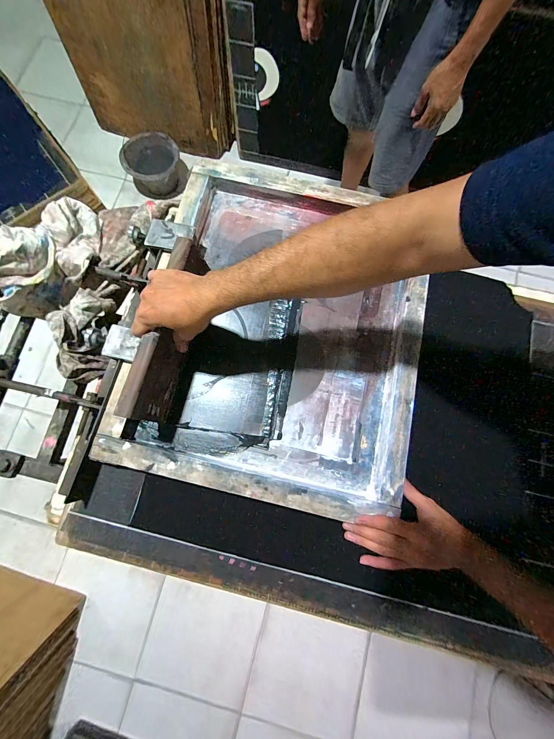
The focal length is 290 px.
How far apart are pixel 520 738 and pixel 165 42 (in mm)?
2937

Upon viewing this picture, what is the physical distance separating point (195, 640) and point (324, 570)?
3.398ft

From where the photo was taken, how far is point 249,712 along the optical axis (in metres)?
1.046

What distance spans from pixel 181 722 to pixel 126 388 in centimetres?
141.6

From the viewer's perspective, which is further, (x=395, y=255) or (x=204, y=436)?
(x=204, y=436)

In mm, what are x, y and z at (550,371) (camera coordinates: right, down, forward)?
(504, 3, 525)

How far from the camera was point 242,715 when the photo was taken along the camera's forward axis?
1041 millimetres

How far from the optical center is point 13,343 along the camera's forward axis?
490 mm

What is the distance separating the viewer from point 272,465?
0.462 meters

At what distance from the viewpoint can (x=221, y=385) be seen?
1.609 feet

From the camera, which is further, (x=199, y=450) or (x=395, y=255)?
(x=199, y=450)

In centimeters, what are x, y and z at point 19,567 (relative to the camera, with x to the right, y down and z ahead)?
(-101.8, 78.2, 112.6)

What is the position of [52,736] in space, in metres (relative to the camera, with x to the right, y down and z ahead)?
(-0.751, 1.228, 0.953)

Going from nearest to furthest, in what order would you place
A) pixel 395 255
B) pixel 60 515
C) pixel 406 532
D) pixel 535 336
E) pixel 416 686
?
pixel 395 255
pixel 406 532
pixel 60 515
pixel 535 336
pixel 416 686

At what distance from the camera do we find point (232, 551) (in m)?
0.443

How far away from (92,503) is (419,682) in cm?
149.5

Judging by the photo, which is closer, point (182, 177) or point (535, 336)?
point (535, 336)

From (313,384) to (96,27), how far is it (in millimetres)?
1631

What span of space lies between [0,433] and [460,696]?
210.2 cm

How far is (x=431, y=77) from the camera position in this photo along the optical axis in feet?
2.068

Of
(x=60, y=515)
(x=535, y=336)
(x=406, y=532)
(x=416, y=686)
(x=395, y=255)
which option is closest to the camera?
(x=395, y=255)

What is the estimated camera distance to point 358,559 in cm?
44.3

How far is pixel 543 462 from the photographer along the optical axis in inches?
19.22
